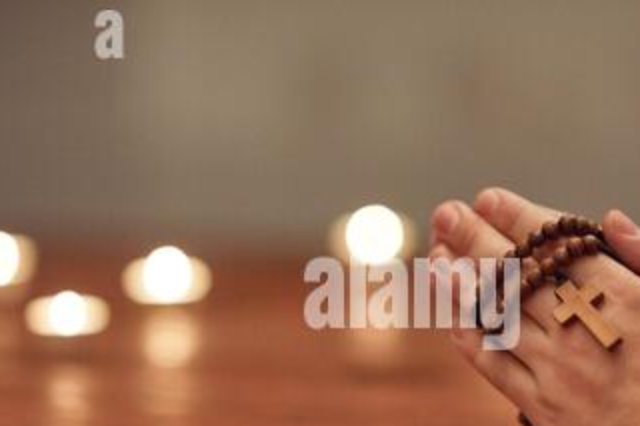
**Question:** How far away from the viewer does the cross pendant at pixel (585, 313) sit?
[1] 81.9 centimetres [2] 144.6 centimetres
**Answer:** [1] 81.9 centimetres

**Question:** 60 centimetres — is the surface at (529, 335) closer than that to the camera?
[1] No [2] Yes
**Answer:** [1] No

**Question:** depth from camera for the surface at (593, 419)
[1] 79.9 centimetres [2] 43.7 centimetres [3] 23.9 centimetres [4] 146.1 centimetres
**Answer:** [1] 79.9 centimetres

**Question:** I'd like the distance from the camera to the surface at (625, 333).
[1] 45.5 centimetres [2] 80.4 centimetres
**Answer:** [2] 80.4 centimetres

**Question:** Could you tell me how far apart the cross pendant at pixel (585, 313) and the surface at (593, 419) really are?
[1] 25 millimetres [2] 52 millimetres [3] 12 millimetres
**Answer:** [2] 52 millimetres

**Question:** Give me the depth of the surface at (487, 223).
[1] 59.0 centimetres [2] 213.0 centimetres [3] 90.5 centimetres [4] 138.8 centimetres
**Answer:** [3] 90.5 centimetres

